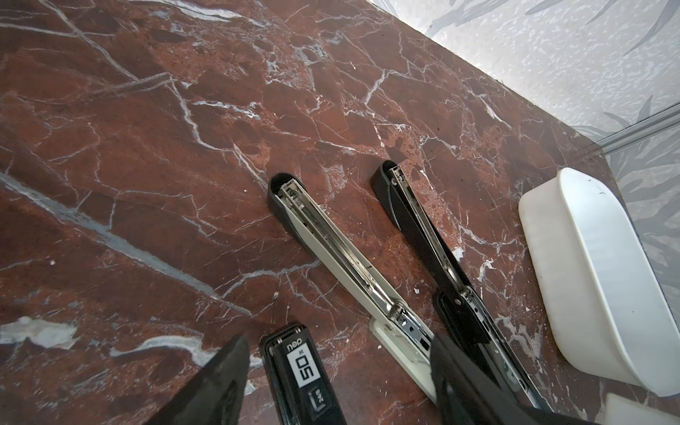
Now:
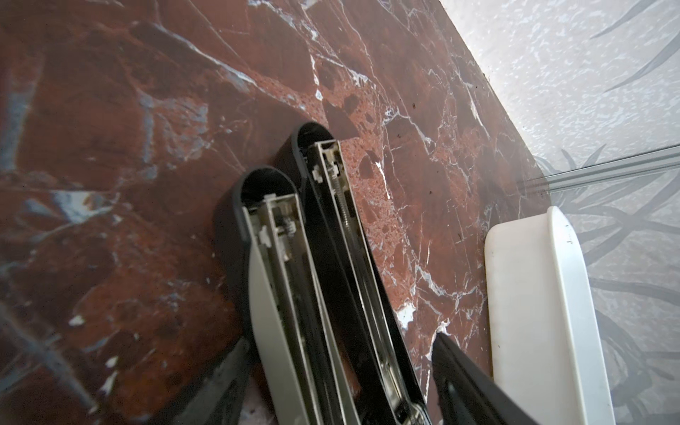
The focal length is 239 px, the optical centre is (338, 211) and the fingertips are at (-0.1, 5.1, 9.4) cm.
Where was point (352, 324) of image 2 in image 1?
[423, 246]
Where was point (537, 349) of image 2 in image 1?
[566, 270]
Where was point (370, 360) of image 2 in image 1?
[437, 262]
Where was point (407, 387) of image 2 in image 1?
[461, 279]
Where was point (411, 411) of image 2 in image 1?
[465, 288]
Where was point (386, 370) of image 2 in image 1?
[447, 269]
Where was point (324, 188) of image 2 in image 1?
[398, 187]
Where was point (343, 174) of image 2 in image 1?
[405, 179]
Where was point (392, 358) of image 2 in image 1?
[450, 266]
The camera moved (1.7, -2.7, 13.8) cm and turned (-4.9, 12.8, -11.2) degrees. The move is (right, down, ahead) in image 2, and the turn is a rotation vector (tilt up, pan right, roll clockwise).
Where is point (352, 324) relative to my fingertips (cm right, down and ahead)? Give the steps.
In image 1: (423, 246)
Lens distortion: small
Without the rotation = (423, 246) rotated by (4.9, -12.8, 11.2) degrees = (360, 234)
Shift in y = 234 - 324 = -90 px
Pixels from centre = 234 - 211 = 23 px
Depth = (focal length × move down - pixels from centre × move ahead) / shift = (239 × (-2.7) - 23 × 13.8) / (-90) = (-645.3 - 317.4) / (-90) = -962.7 / (-90) = 10.7 cm
Right of the camera ≈ 0.6 cm
Down from the camera ≈ 4.7 cm
Offset = (right, down, depth) - fingertips = (0.6, 4.7, 10.7) - (-0.1, 5.1, 9.4) = (0.7, -0.4, 1.3) cm
Between the fingers? maybe
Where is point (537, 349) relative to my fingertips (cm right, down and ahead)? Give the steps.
In image 1: (566, 270)
Lens distortion: small
Without the rotation = (566, 270) rotated by (4.9, -12.8, 11.2) degrees = (467, 272)
Shift in y = 272 - 349 = -77 px
Pixels from centre = 272 - 211 = 61 px
Depth = (focal length × move down - pixels from centre × move ahead) / shift = (239 × (-2.7) - 61 × 13.8) / (-77) = (-645.3 - 841.8) / (-77) = -1487.1 / (-77) = 19.3 cm
Right of the camera ≈ 16.1 cm
Down from the camera ≈ 10.4 cm
Offset = (right, down, depth) - fingertips = (16.1, 10.4, 19.3) - (-0.1, 5.1, 9.4) = (16.2, 5.3, 9.9) cm
Between the fingers? no
